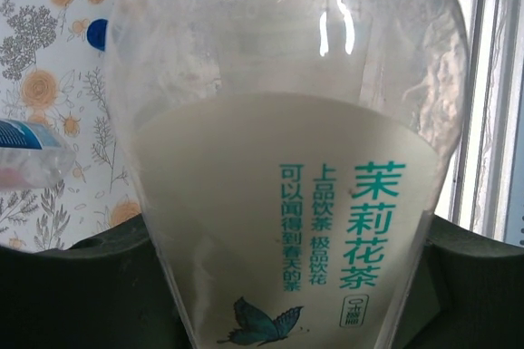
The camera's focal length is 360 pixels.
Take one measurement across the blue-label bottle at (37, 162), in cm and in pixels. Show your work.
True span ~ 6.0 cm
Edge pixels: (37, 123), (37, 188)
Span in pixels = 188 - 123 = 65 px
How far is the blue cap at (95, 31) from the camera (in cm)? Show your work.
True span ~ 2.8 cm
Edge pixels: (94, 47), (97, 19)
Span in pixels = sqrt((97 - 94)**2 + (47 - 19)**2) = 28 px
Depth = focal length * true span / span in pixels = 360 * 2.8 / 28 = 36.0 cm
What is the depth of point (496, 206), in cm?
31.5
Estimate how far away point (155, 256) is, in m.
0.08
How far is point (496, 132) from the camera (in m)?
0.32
